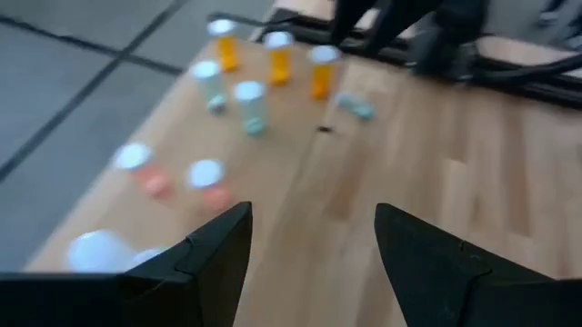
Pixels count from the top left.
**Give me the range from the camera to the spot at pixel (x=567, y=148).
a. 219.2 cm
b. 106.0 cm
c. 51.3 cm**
c. 51.3 cm

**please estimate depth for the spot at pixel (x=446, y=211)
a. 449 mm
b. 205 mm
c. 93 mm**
a. 449 mm

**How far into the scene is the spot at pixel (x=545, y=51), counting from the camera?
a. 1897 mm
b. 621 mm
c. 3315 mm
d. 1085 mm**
b. 621 mm

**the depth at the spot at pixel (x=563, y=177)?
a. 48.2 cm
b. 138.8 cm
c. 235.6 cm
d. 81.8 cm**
a. 48.2 cm

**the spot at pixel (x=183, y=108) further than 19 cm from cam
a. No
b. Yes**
b. Yes

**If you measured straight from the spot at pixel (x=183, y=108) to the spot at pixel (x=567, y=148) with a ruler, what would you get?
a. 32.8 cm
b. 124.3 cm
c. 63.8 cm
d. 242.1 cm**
c. 63.8 cm

